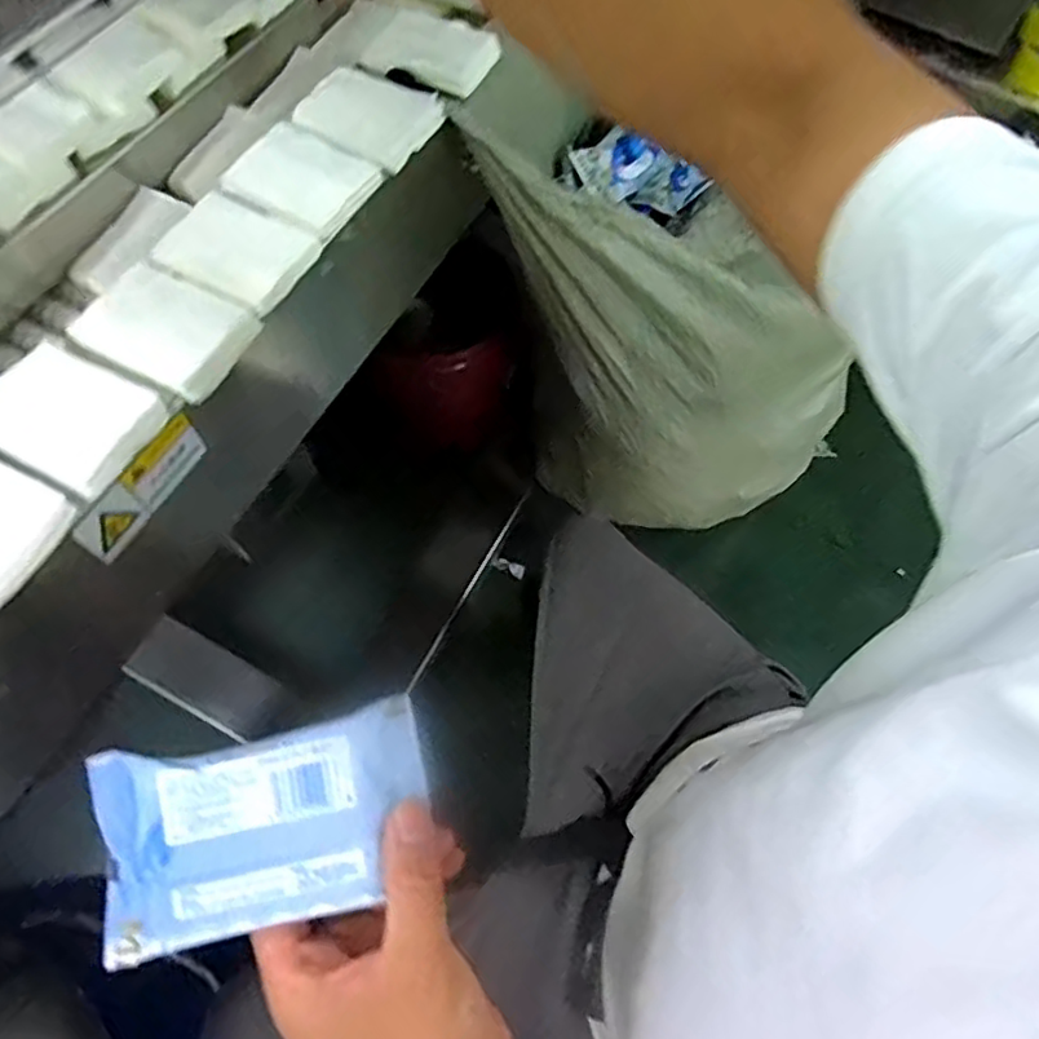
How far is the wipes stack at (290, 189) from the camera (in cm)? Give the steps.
Edges: (245, 151), (359, 209)
Real size: about 9.7 cm
Apparent size = sqrt((359 - 245)^2 + (209 - 151)^2) = 128 px
Focal length: about 730 px
Distance from the camera = focal length * real size / apparent size = 730 * 9.7 / 128 = 55.3 cm
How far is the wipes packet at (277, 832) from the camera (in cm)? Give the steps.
Edges: (107, 858), (428, 796)
Real size: about 14.2 cm
Apparent size = sqrt((428 - 107)^2 + (858 - 796)^2) = 327 px
Distance from the camera = focal length * real size / apparent size = 730 * 14.2 / 327 = 31.7 cm
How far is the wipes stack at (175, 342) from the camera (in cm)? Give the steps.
Edges: (98, 297), (234, 366)
Real size: about 10.4 cm
Apparent size = sqrt((234 - 98)^2 + (366 - 297)^2) = 153 px
Distance from the camera = focal length * real size / apparent size = 730 * 10.4 / 153 = 49.6 cm
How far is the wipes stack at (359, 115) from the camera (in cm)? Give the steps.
Edges: (317, 85), (427, 142)
Real size: about 9.9 cm
Apparent size = sqrt((427 - 317)^2 + (142 - 85)^2) = 124 px
Distance from the camera = focal length * real size / apparent size = 730 * 9.9 / 124 = 58.3 cm
